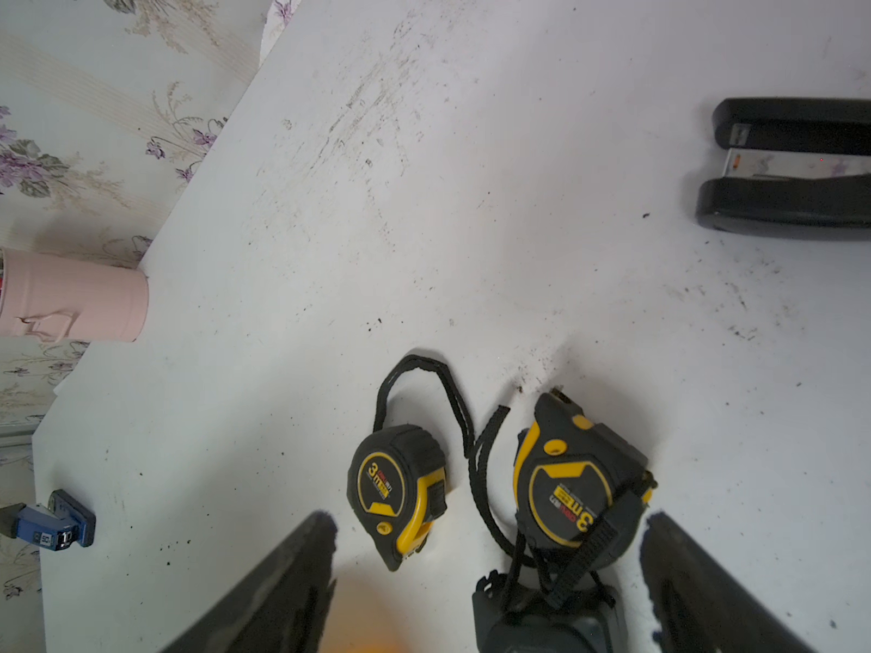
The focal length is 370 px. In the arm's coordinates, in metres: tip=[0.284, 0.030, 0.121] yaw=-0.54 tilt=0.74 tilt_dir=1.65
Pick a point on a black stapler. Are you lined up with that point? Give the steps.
Black stapler: pixel (859, 163)
Where the gripper would land if lowered straight down: (569, 462)
Offset right in the picture ≈ 0.112 m
Offset up in the picture ≈ 0.113 m
Picture right, in the arm's axes = (cos(yaw), sin(yaw)) = (cos(-0.54), sin(-0.54)) = (0.858, -0.514)
Picture up, in the arm's axes = (-sin(yaw), cos(yaw)) = (0.514, 0.858)
Move = offset right × picture right + offset up × picture up = 0.112 × (0.858, -0.514) + 0.113 × (0.514, 0.858) = (0.154, 0.039) m
Target = tip + move = (0.284, 0.030) + (0.154, 0.039) = (0.438, 0.069) m
Length of the move = √(0.154² + 0.039²) = 0.159 m
Lined up (within 0.02 m)? 0.159 ≥ 0.02, so no
